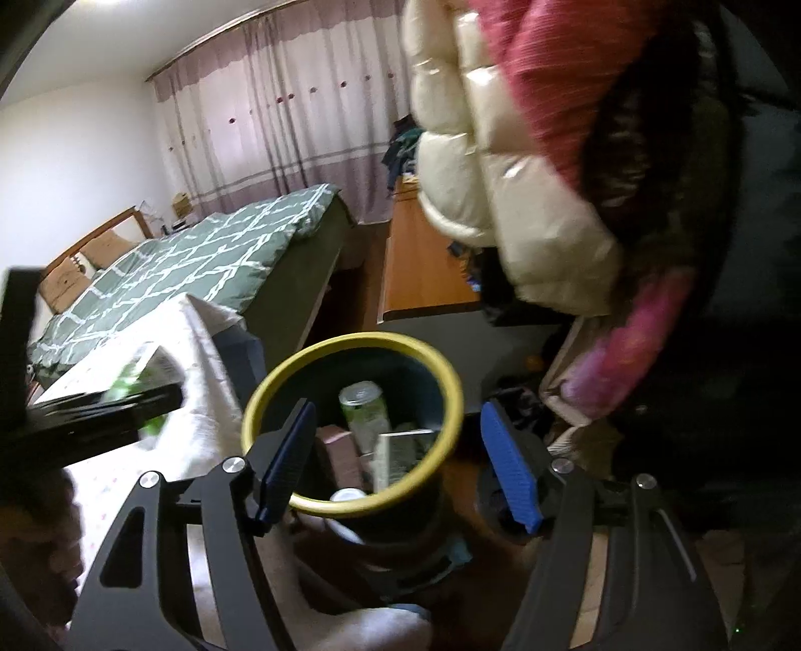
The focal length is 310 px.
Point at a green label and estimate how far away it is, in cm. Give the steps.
Pixel: (365, 416)
Endpoints: (348, 428), (387, 414)
Apparent span = sqrt((387 - 348)^2 + (428 - 414)^2) = 41 px
Physical span: about 5.5 cm
Depth = focal length * physical span / apparent span = 310 * 5.5 / 41 = 41.6 cm
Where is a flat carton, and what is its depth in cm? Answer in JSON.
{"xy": [401, 451], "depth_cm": 37.9}
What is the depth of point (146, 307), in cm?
98.9
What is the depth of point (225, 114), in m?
2.19
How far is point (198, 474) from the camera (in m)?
0.20
